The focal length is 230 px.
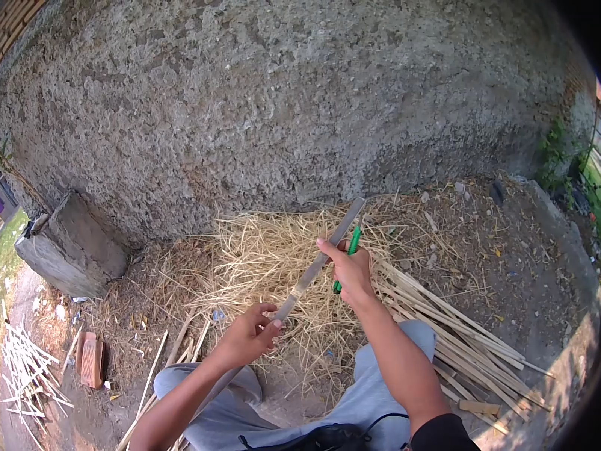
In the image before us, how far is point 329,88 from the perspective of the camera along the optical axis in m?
0.726

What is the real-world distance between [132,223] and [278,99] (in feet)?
3.063

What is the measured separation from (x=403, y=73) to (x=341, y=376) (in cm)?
117.7

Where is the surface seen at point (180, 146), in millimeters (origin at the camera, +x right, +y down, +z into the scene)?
(-452, -305, 764)

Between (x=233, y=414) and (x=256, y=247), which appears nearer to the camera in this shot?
(x=233, y=414)

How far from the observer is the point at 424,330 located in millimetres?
378

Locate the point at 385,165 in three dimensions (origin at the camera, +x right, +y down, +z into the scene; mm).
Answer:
(408, -279, 1029)

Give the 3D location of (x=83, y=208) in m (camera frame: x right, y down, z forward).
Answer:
(-1.075, -0.086, 0.779)

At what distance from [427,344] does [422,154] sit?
3.163 ft

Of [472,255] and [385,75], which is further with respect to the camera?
[472,255]

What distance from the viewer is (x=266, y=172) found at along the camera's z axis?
3.143 feet

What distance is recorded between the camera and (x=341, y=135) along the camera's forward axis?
88.9 cm

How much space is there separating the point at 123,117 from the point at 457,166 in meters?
1.670

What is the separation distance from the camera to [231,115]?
738 millimetres

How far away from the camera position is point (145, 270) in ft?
3.284

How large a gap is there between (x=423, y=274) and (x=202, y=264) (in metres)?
1.046

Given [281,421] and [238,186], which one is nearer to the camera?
[281,421]

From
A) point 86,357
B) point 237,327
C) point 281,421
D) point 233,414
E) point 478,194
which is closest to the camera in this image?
point 237,327

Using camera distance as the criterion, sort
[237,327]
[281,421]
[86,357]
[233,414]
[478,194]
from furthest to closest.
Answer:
[478,194], [86,357], [281,421], [233,414], [237,327]

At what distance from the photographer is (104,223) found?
89.5 cm

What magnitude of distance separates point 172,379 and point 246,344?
0.234 m

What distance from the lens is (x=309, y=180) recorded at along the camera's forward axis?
102.6cm

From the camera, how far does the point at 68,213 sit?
67.5cm
